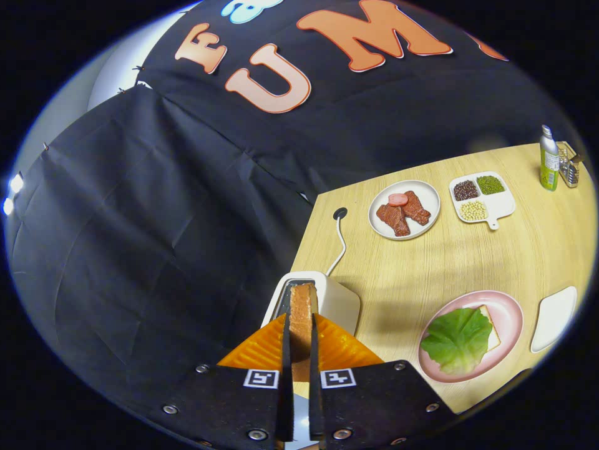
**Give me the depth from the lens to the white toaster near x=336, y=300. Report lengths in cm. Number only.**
33.4

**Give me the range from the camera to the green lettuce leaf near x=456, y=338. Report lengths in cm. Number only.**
20.6

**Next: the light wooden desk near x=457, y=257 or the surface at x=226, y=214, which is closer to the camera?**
light wooden desk near x=457, y=257

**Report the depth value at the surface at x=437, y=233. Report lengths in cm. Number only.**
39.6

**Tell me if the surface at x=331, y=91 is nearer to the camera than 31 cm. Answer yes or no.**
no

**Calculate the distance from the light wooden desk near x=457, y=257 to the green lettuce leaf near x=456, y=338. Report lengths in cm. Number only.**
19.5

